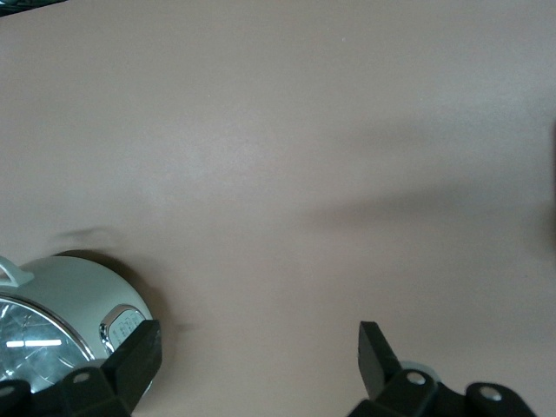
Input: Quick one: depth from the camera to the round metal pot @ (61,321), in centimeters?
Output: Depth: 35 centimeters.
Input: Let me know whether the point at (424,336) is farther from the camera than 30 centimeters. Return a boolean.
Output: true
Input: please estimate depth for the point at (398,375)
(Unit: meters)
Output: 0.11 meters or so.
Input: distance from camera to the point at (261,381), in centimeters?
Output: I'd say 49 centimeters.
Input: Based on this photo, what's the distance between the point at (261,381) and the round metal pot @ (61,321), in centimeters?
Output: Close to 28 centimeters.
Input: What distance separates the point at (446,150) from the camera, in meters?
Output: Around 0.41 meters.
